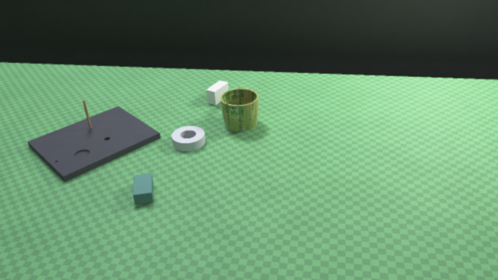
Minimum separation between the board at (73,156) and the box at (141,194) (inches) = 3.9
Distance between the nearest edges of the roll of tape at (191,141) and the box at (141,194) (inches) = 4.2
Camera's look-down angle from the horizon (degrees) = 32
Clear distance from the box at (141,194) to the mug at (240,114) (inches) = 8.3
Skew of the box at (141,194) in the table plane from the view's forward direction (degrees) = 8
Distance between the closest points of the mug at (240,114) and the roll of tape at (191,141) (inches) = 2.1
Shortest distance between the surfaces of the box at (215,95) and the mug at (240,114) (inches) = 1.9
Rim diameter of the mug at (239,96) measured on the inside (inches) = 2.8
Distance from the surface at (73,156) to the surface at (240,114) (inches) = 13.0
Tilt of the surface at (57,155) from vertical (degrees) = 90
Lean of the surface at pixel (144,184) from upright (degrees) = 90
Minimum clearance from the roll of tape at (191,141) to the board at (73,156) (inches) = 1.2
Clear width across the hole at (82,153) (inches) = 1.1
